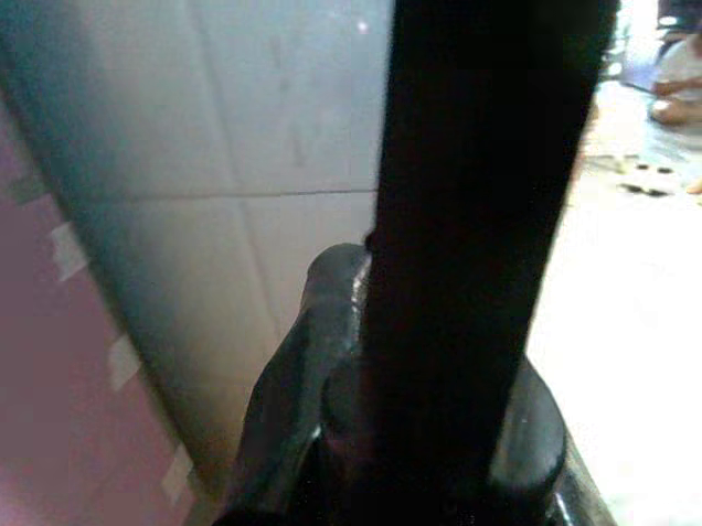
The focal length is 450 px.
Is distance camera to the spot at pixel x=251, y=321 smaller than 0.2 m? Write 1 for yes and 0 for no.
0

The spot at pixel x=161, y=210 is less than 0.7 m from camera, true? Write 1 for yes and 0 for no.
1

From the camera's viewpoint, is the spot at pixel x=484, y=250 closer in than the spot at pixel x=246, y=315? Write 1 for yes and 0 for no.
1

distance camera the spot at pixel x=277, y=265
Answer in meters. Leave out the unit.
0.449

